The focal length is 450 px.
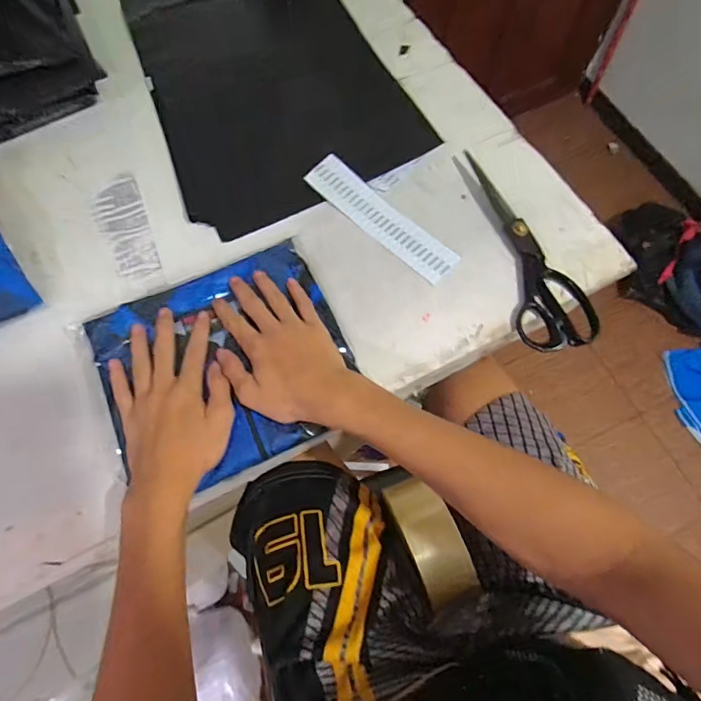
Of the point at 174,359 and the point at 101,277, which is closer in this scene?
the point at 174,359

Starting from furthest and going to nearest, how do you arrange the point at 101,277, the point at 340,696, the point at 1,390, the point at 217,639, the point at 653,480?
the point at 653,480
the point at 217,639
the point at 101,277
the point at 1,390
the point at 340,696

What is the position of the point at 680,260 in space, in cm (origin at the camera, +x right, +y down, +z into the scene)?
(101.3, -27.5, 138.3)

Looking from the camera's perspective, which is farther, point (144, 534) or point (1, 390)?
point (1, 390)

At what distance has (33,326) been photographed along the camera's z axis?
467mm

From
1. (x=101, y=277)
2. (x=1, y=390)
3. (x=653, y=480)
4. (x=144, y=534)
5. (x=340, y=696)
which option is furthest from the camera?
(x=653, y=480)

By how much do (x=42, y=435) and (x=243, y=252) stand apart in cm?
26.5

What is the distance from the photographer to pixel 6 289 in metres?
0.466

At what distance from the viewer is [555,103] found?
1.527 m

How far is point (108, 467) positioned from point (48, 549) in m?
0.079

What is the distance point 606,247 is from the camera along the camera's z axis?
18.66 inches

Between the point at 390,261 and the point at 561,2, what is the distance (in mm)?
1410

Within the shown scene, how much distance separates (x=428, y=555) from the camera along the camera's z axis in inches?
16.72

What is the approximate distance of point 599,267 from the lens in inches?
18.40

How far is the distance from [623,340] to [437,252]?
1192 mm

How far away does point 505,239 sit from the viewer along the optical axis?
48.3 cm

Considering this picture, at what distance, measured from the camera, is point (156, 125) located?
56.6 cm

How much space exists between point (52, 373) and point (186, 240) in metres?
0.192

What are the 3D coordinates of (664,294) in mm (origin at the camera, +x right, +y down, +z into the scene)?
(970, -174, 1393)

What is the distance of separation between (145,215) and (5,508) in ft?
1.080

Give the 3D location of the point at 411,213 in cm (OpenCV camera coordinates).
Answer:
(6.8, -15.5, 50.9)

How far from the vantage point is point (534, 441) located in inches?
18.85

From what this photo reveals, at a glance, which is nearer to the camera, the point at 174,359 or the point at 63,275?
the point at 174,359
